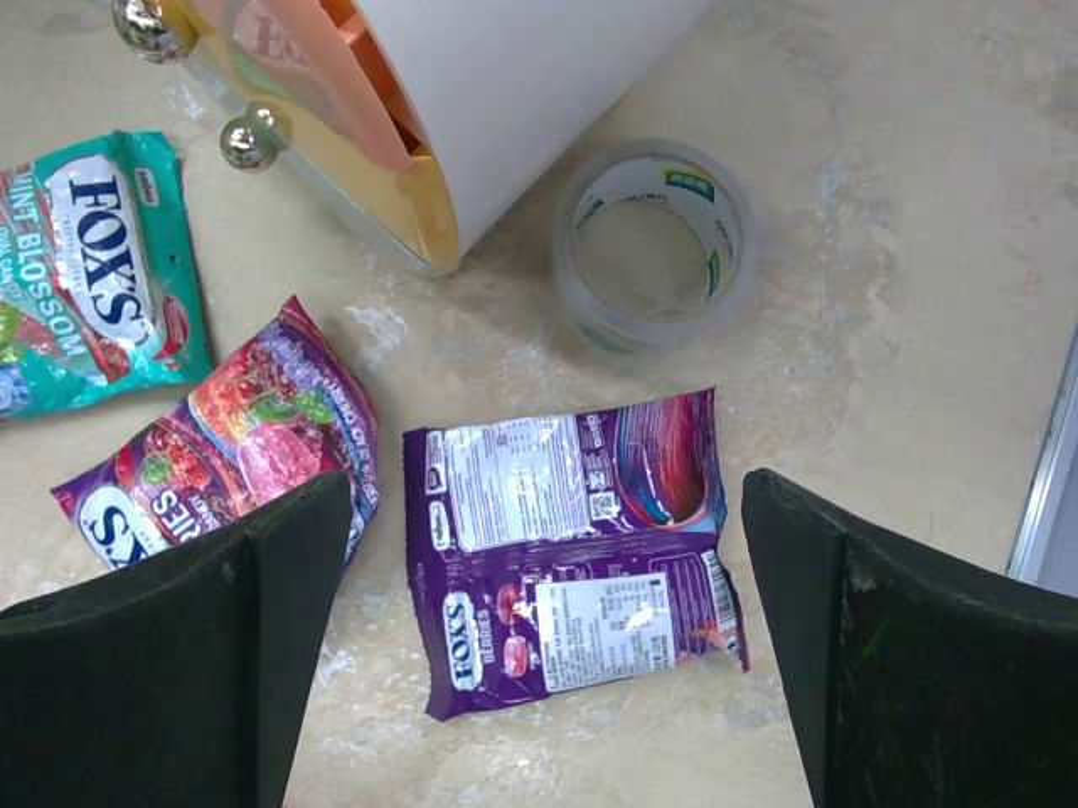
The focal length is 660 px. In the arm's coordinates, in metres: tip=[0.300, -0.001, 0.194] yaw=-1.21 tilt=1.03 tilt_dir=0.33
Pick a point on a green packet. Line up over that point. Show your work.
Green packet: at (98, 281)
Where the gripper would land: (534, 494)
Offset right in the image: about -0.198 m
Offset up in the image: about 0.096 m
Image right, in the arm's axes = (cos(yaw), sin(yaw)) = (cos(-1.21), sin(-1.21)) = (0.353, -0.936)
Image up, in the arm's axes = (-sin(yaw), cos(yaw)) = (0.936, 0.353)
Move = offset right * image right + offset up * image up = -0.198 * (0.353, -0.936) + 0.096 * (0.936, 0.353) = (0.020, 0.219) m
New position = tip + move = (0.300, -0.001) + (0.020, 0.219) = (0.320, 0.218) m
Length of the move = sqrt(0.020^2 + 0.219^2) = 0.220 m
Lined up to begin with (within 0.02 m)? 0.220 >= 0.02, so no
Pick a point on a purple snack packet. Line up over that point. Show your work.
Purple snack packet: at (566, 571)
Where the gripper would land: (534, 494)
Offset right in the image: about 0.015 m
Offset up in the image: about -0.034 m
Image right, in the arm's axes = (cos(yaw), sin(yaw)) = (cos(-1.21), sin(-1.21)) = (0.353, -0.936)
Image up, in the arm's axes = (-sin(yaw), cos(yaw)) = (0.936, 0.353)
Move = offset right * image right + offset up * image up = 0.015 * (0.353, -0.936) + (-0.034) * (0.936, 0.353) = (-0.027, -0.026) m
New position = tip + move = (0.300, -0.001) + (-0.027, -0.026) = (0.273, -0.027) m
Length of the move = sqrt((-0.027)^2 + (-0.026)^2) = 0.037 m
Lined up to begin with (within 0.02 m)? 0.037 >= 0.02, so no
